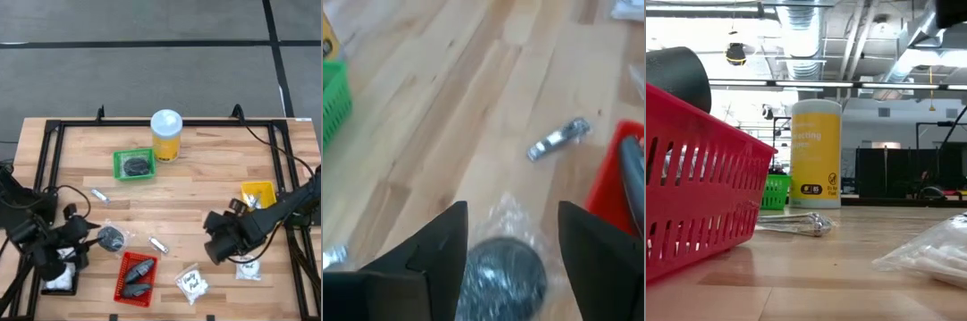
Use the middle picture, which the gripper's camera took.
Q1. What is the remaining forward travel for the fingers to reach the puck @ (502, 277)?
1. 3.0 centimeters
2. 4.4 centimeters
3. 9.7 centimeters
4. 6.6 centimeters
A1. 3. 9.7 centimeters

